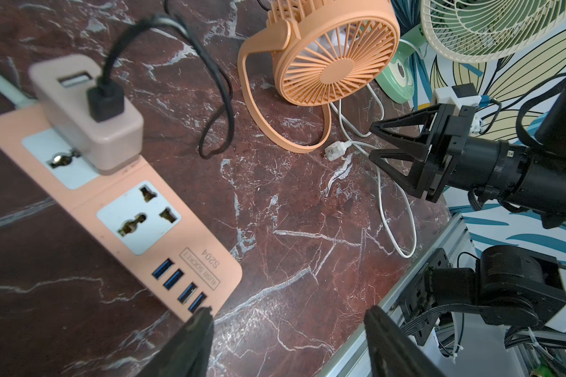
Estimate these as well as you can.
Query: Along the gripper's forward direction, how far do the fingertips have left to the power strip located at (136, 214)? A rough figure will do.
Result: Roughly 2 inches.
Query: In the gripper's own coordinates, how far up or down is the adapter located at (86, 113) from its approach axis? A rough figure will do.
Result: The gripper should go 3 inches up.
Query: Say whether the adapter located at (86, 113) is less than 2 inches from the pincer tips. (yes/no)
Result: no
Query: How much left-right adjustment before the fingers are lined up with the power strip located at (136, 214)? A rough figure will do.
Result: Looks like 4 inches to the left.
